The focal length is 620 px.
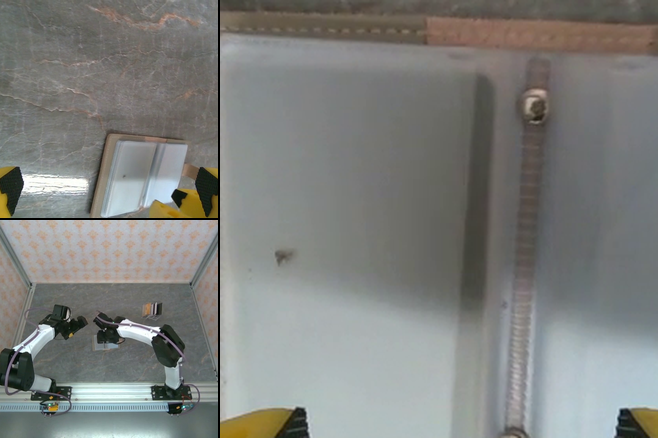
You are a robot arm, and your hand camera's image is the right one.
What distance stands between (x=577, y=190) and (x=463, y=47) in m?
0.036

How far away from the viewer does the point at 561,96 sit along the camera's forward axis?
11.7cm

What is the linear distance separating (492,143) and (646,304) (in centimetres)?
4.4

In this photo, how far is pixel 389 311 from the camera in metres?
0.137

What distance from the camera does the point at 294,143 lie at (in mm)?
133

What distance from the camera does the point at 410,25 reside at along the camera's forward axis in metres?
0.122

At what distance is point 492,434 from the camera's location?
13.8 centimetres

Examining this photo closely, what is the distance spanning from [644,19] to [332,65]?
0.062 meters

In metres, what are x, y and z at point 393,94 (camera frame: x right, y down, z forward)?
(-0.009, -0.025, 0.125)

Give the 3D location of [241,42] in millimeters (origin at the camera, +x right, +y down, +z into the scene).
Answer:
(-42, -37, 131)

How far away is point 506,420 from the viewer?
13.5 centimetres

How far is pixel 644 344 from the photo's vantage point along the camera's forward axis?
12.3 cm

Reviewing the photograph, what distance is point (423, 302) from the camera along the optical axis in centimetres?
13.4

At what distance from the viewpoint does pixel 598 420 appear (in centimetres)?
12.8

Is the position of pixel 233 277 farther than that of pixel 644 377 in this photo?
Yes

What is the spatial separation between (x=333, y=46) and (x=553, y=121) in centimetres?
4.8

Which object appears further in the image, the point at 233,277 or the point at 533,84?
the point at 233,277

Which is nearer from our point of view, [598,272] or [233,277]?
[598,272]

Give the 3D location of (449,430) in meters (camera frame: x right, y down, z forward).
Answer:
(0.003, 0.048, 0.140)

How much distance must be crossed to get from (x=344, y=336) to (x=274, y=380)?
0.075 ft

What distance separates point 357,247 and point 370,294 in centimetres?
1.1
